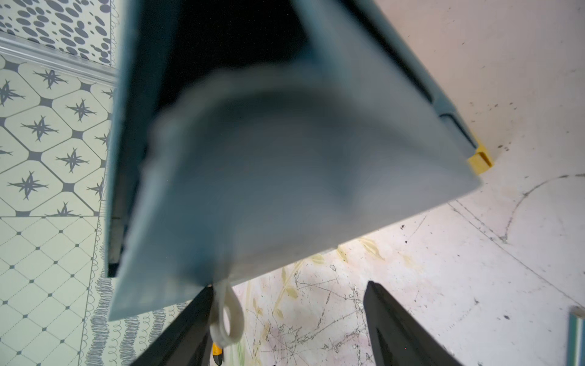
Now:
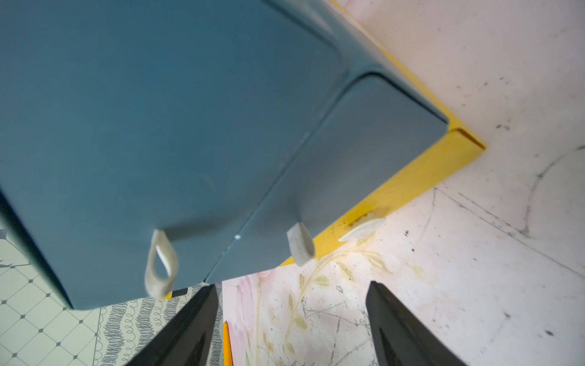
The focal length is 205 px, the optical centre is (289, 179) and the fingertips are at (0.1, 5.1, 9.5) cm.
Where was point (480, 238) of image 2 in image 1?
[465, 239]
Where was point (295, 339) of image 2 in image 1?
[285, 306]
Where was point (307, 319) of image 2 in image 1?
[299, 290]
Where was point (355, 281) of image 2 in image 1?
[348, 263]
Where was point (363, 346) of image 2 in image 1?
[349, 317]
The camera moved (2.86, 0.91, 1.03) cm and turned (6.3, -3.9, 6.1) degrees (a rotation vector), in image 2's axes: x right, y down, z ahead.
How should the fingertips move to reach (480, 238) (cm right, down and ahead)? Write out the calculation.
In image 1: (465, 239)
Lens distortion: small
Without the rotation = (465, 239) rotated by (-6.3, 3.9, -6.1) degrees = (505, 247)
Disparity in x = 505 - 480 = 25 px
Pixels from centre = 505 - 289 = 216 px
Depth = (focal length * move right - pixels from centre * move ahead) / disparity = (205 * 2.86 - 216 * 1.03) / 25 = (586.3 - 222.48) / 25 = 363.82 / 25 = 14.6 cm
Right of the camera ≈ 13.6 cm
Down from the camera ≈ 4.0 cm
Offset = (right, down, depth) - fingertips = (13.6, 4.0, 14.6) - (0.1, 5.1, 9.5) = (13.5, -1.1, 5.1) cm
Between the fingers? no
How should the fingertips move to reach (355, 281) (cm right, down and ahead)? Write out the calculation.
In image 1: (348, 263)
Lens distortion: small
Without the rotation = (348, 263) rotated by (-6.3, 3.9, -6.1) degrees = (378, 285)
Disparity in x = 378 - 355 = 23 px
Pixels from centre = 378 - 289 = 89 px
Depth = (focal length * move right - pixels from centre * move ahead) / disparity = (205 * 2.86 - 89 * 1.03) / 23 = (586.3 - 91.67) / 23 = 494.63 / 23 = 21.5 cm
Right of the camera ≈ 6.9 cm
Down from the camera ≈ 10.1 cm
Offset = (right, down, depth) - fingertips = (6.9, 10.1, 21.5) - (0.1, 5.1, 9.5) = (6.8, 5.0, 12.0) cm
Between the fingers? no
